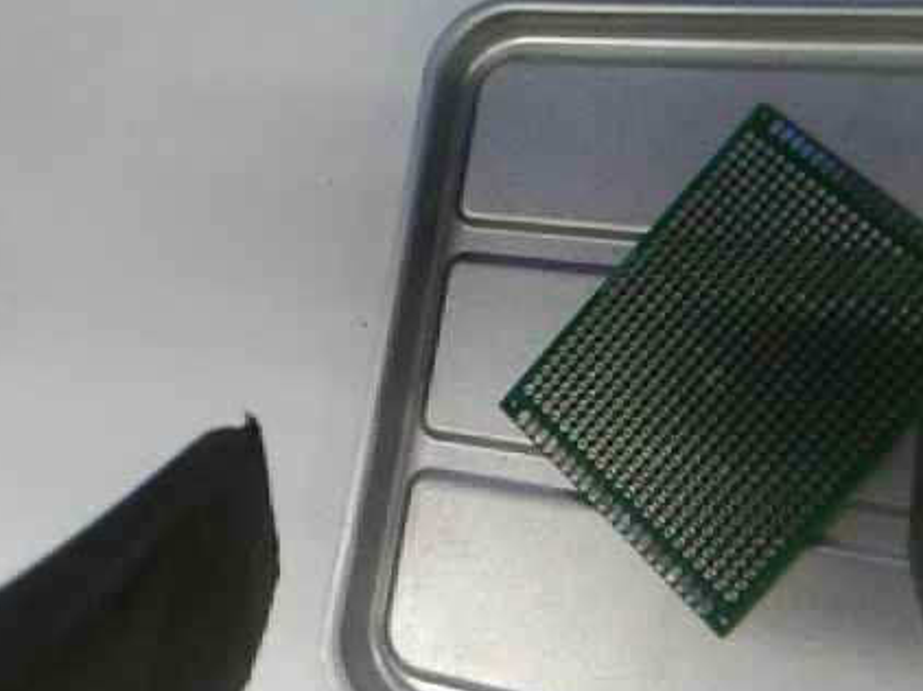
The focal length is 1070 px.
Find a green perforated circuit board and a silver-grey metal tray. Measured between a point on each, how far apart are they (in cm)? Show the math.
Green perforated circuit board: at (764, 357), depth ≈ 20.4 cm
Silver-grey metal tray: at (405, 425), depth ≈ 22.1 cm
Difference across the image ≈ 7.2 cm
Depth difference = 22.1 − 20.4 = 1.7 cm
Distance = √(difference across the image² + depth difference²) = √(7.2² + 1.7²) = 7.4 cm
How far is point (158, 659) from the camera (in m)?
0.088
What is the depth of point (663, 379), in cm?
20.8
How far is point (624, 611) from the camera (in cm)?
20.1
